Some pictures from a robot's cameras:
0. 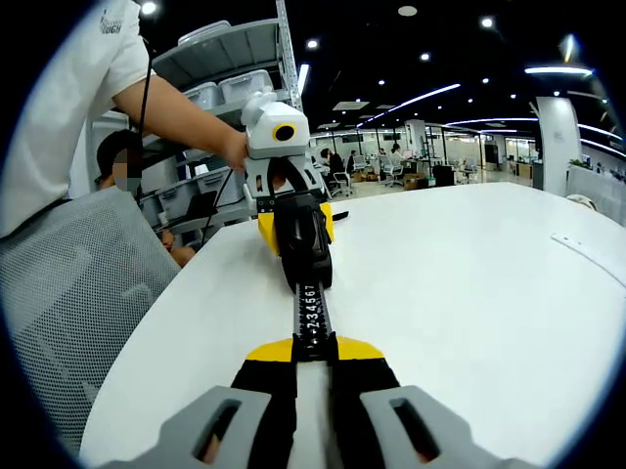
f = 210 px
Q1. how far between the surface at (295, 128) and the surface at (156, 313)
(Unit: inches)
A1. 10.7

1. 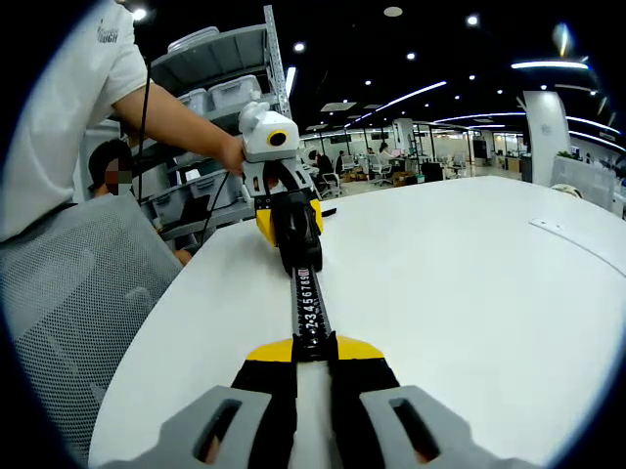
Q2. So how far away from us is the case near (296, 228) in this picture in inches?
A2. 8.2

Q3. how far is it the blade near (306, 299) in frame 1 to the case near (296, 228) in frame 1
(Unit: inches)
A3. 3.1

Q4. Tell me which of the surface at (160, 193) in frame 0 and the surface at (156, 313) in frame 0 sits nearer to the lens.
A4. surface at (156, 313) in frame 0

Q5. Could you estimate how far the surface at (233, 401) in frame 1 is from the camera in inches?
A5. 1.9

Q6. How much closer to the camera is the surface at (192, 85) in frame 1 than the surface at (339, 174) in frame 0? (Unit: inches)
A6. 131.3

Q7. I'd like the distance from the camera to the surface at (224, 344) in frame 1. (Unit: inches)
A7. 5.4

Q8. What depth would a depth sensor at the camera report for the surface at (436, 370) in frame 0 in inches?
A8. 3.4

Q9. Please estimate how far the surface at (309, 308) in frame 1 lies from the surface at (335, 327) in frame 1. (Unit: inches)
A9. 1.0

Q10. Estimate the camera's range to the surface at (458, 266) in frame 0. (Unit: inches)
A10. 6.9

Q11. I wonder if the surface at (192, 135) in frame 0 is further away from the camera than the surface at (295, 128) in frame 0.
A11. yes

